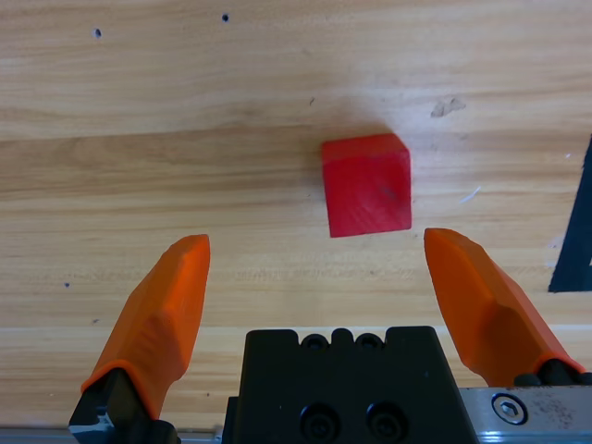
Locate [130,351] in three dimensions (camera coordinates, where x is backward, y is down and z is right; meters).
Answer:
(-0.083, 0.029, -0.038)

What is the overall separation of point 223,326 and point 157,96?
6.24 inches

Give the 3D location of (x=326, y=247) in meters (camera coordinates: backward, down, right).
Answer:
(-0.230, 0.014, 0.020)

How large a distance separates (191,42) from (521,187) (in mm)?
196

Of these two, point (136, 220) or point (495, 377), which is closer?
point (495, 377)

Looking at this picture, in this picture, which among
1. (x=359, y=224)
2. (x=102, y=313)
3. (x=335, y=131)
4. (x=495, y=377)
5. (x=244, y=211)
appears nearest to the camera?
(x=495, y=377)

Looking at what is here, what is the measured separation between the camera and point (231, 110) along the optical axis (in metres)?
0.197

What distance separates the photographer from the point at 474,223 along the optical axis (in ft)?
0.710

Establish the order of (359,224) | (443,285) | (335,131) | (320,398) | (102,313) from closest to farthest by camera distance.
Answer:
(320,398), (443,285), (359,224), (335,131), (102,313)

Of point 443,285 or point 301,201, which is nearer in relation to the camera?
point 443,285

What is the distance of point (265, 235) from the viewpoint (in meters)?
0.228

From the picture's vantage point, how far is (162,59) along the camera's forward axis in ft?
0.618

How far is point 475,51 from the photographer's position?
178 mm

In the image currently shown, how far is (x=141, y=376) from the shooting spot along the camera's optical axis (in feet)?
0.273

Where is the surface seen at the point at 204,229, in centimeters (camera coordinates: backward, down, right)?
(-22.9, 0.3, -5.7)

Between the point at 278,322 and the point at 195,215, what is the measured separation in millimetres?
96

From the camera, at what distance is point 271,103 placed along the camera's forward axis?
0.195 metres

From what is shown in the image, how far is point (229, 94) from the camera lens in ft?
0.637

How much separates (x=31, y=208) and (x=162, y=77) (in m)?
0.125

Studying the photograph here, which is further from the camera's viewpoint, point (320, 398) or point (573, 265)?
point (573, 265)

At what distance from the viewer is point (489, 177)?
20.4cm

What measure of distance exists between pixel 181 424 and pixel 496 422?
1.017 feet

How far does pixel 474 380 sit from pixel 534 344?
0.218 meters
